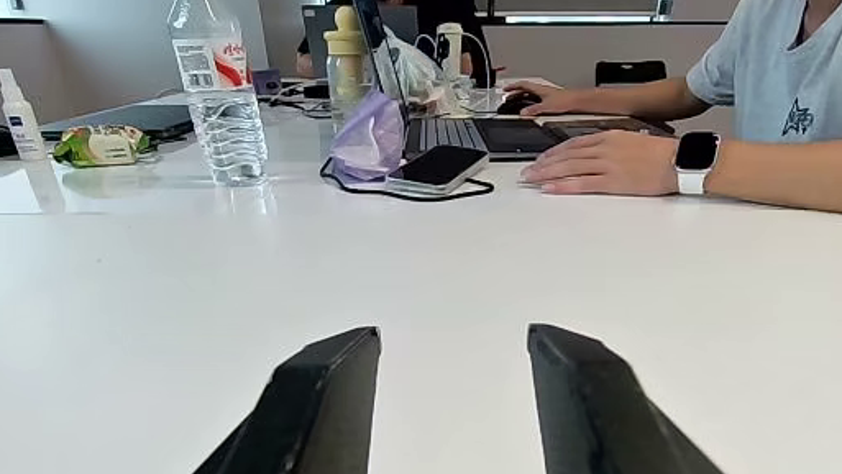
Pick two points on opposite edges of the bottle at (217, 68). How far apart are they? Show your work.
True size ~ 6.5 cm
Endpoints: (181, 78), (244, 62)
Apparent size = sqrt((244 - 181)**2 + (78 - 62)**2) = 65 px
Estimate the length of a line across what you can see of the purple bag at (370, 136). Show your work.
True size ~ 7.5 cm
Endpoints: (337, 136), (402, 136)
Apparent size = 402 - 337 = 65 px
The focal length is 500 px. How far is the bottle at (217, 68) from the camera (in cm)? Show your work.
Depth = focal length * true size / apparent size = 500 * 6.5 / 65 = 50.0 cm
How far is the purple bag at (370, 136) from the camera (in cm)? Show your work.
Depth = focal length * true size / apparent size = 500 * 7.5 / 65 = 57.7 cm
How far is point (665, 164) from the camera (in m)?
0.546
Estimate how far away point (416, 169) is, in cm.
58.7
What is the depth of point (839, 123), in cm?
62.8
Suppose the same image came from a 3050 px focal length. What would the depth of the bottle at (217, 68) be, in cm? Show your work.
Depth = focal length * true size / apparent size = 3050 * 6.5 / 65 = 305.0 cm
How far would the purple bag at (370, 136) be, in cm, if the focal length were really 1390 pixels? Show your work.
Depth = focal length * true size / apparent size = 1390 * 7.5 / 65 = 160.4 cm
